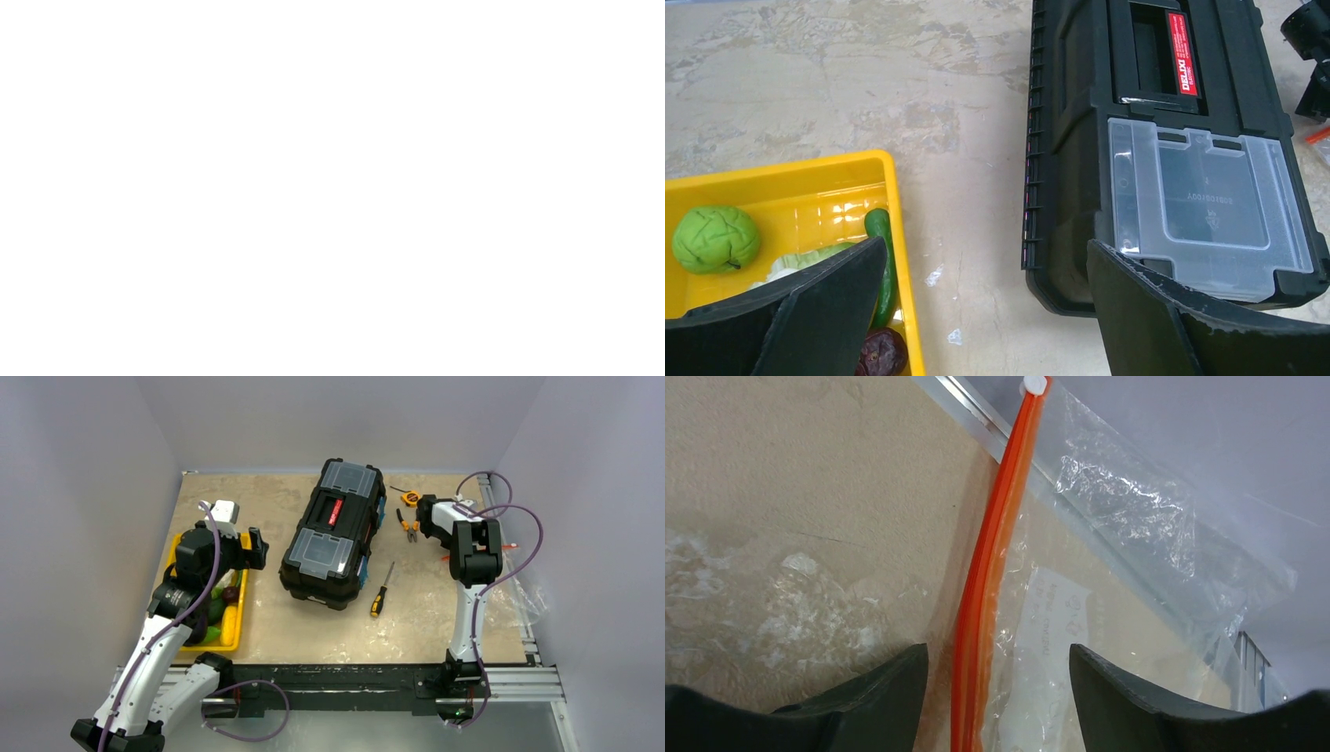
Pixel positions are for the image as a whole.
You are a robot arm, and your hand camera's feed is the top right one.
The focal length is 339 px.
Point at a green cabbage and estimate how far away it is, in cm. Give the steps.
Pixel: (714, 237)
Opposite edges: (716, 205), (716, 273)
Size in the image = 273 - 205 = 68 px
Real size ≈ 6.7 cm
Distance from the camera = focal length * real size / size in the image = 339 * 6.7 / 68 = 33.4 cm
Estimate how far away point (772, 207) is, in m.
0.393
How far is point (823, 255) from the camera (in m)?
0.324
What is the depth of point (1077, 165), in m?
0.258
